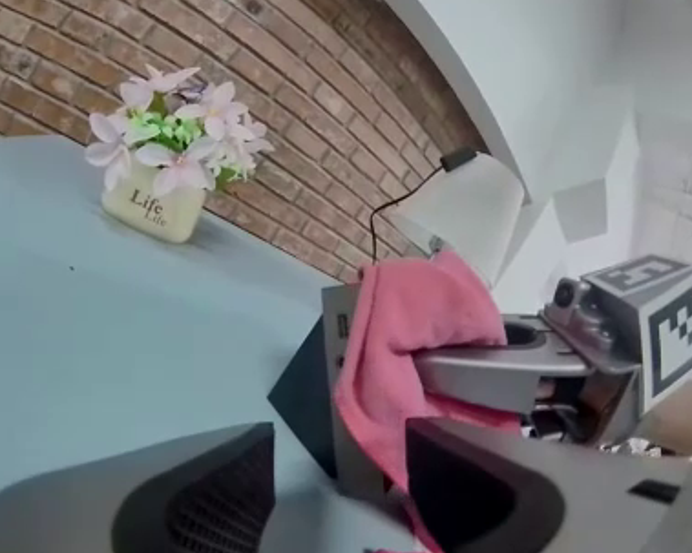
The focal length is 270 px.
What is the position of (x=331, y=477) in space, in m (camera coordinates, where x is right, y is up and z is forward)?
(-0.007, -0.125, 0.147)

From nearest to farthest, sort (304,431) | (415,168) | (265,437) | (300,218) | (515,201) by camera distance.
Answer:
(265,437) < (304,431) < (515,201) < (300,218) < (415,168)

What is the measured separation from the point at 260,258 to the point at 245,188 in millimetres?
198

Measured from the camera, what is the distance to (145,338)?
151 millimetres

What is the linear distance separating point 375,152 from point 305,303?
0.488 meters

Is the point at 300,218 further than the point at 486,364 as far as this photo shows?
Yes

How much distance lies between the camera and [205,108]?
0.775 feet

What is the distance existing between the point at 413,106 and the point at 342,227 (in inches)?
15.54

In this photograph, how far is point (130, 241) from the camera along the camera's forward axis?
238mm

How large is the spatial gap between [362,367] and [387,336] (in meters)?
0.021

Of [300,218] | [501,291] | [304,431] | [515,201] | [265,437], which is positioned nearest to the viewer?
[265,437]

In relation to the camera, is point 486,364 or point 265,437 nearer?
point 265,437

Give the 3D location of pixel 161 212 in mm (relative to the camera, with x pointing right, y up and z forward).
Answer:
(-211, 76, 274)

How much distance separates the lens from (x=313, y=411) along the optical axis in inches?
6.30

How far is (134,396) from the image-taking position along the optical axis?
0.364 feet

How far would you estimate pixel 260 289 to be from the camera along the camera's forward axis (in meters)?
0.362

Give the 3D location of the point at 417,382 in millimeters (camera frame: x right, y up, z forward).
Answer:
(39, -57, 142)

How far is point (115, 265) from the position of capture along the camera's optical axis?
0.624 feet

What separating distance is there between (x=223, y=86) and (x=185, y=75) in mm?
44

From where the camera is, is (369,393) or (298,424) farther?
(298,424)

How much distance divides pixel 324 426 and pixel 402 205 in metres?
0.348

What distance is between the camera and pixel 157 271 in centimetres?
23.0

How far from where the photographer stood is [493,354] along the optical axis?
0.145 meters
